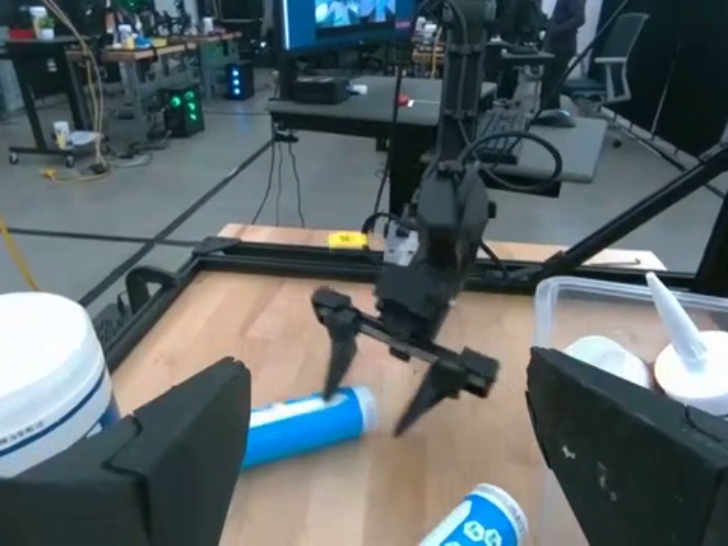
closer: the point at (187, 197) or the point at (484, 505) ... the point at (484, 505)
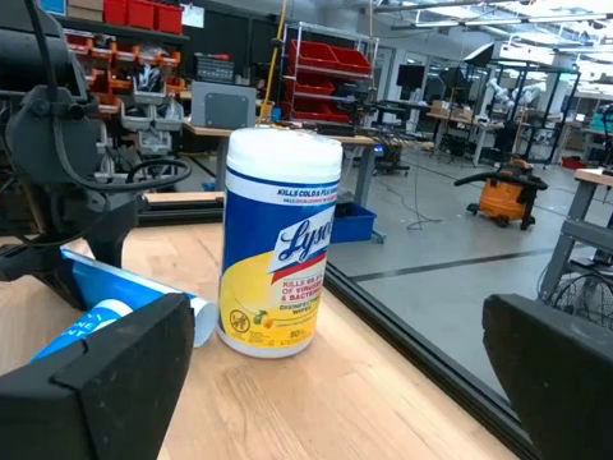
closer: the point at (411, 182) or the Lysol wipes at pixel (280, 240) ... the Lysol wipes at pixel (280, 240)
